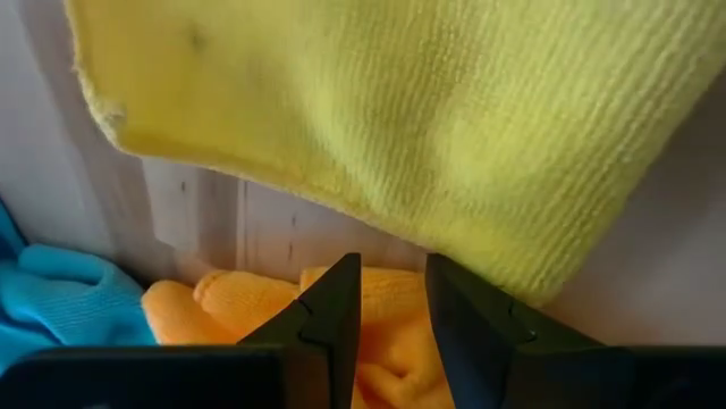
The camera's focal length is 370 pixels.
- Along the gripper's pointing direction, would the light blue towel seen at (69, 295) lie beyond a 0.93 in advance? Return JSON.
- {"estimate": true}
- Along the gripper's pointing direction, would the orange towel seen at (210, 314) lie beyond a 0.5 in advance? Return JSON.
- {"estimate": true}
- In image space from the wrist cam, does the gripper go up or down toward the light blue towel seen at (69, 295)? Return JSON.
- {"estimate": "down"}
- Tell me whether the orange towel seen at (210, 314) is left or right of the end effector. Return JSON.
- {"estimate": "left"}
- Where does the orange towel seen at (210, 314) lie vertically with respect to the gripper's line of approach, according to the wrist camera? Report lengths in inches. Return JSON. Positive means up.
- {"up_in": -1.3}
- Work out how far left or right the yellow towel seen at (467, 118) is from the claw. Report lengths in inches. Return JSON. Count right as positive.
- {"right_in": 0.5}
